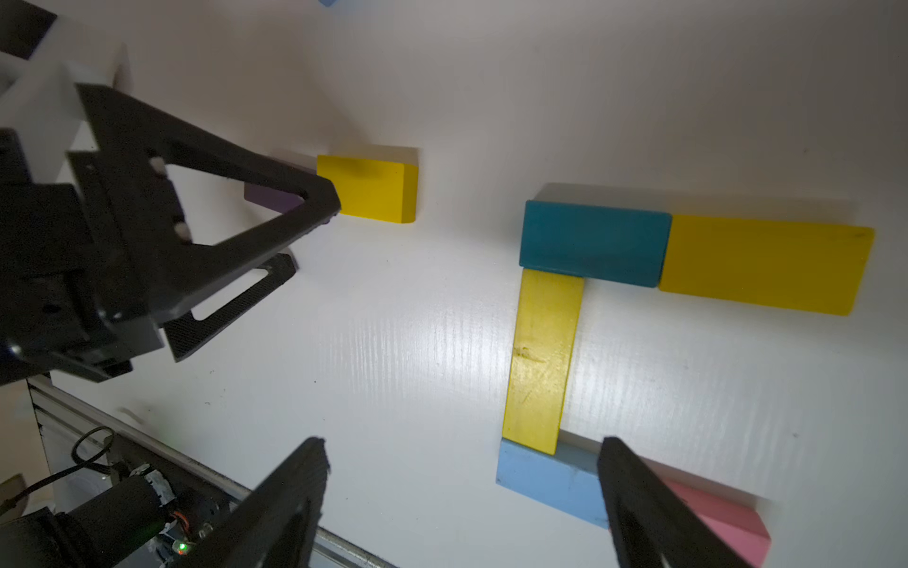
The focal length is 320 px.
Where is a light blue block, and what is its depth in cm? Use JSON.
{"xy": [559, 480], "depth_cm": 16.6}
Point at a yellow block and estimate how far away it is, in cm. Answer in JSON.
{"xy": [550, 292], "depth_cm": 15.4}
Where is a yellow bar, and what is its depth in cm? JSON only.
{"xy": [376, 186], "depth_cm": 17.5}
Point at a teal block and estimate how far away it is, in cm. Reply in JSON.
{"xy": [606, 243], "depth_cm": 13.9}
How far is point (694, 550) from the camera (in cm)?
6.2
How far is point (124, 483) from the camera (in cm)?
32.0
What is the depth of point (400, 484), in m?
0.221
